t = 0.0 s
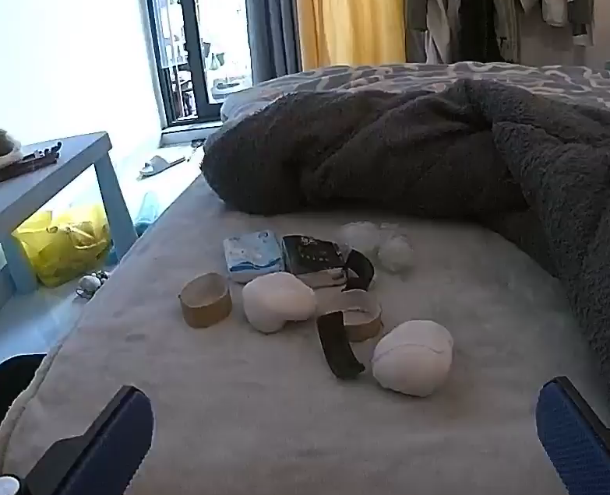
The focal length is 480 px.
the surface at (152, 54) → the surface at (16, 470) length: 2.5 metres
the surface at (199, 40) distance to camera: 2.4 metres
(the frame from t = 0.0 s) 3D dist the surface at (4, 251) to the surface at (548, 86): 1.6 metres
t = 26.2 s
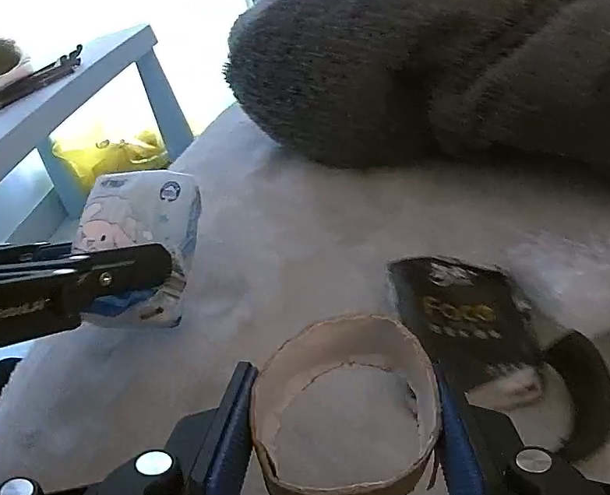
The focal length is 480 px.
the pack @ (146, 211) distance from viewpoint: 0.2 metres
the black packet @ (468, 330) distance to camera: 0.2 metres
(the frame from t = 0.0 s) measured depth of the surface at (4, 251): 1.3 metres
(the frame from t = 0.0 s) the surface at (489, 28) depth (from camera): 1.7 metres
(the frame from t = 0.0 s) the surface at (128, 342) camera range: 0.4 metres
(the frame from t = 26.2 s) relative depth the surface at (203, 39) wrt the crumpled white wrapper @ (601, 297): 1.7 metres
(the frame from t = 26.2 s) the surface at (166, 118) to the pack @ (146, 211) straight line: 0.8 metres
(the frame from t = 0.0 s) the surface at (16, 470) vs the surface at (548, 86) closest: the surface at (16, 470)
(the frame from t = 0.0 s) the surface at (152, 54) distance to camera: 2.4 metres
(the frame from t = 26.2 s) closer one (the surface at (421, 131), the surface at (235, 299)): the surface at (235, 299)
